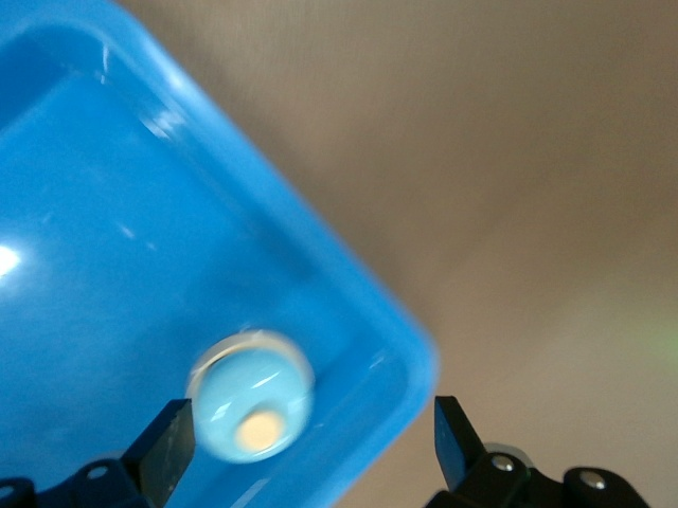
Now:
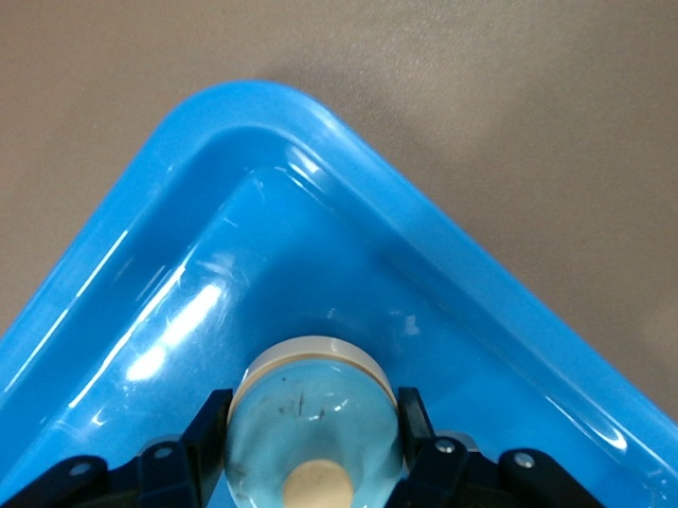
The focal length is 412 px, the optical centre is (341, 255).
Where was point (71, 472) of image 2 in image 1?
on the gripper
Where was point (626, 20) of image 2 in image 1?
[369, 19]
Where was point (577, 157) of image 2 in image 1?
[337, 107]
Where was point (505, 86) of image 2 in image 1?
[289, 45]
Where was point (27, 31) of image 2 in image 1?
out of view
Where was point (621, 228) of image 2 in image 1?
[365, 162]
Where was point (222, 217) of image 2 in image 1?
[40, 109]
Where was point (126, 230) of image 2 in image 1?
out of view
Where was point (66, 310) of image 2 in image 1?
out of view
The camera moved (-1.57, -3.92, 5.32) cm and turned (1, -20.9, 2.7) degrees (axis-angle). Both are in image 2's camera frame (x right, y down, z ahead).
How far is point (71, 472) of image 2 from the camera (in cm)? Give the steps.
In image 1: it moves with the camera, so can't triangulate
Estimated depth ≈ 10.1 cm
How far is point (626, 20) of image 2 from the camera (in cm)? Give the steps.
In image 1: (369, 19)
Lens distortion: small
Without the rotation = (369, 19) rotated by (-1, 20.9, -2.7) degrees = (517, 2)
Disparity in x = 517 − 626 = -109 px
Pixels from centre = 517 − 341 = 176 px
Depth = (focal length × move right − pixels from centre × move ahead) ÷ disparity = (412 × (-1.57) − 176 × 5.32) ÷ (-109) = (-646.84 − 936.32) ÷ (-109) = -1583.16 ÷ (-109) = 14.5 cm
